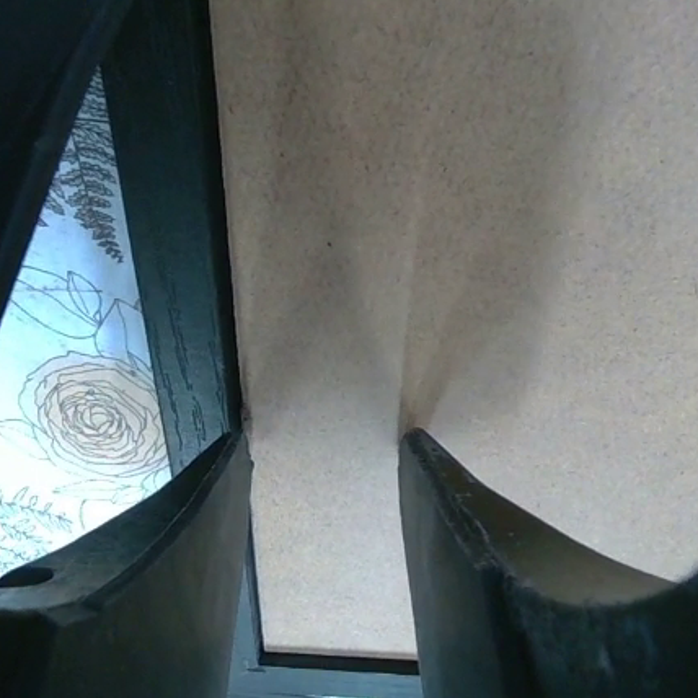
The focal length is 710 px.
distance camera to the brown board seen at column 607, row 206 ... 0.118 m
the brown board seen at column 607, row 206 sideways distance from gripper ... 0.048 m to the right
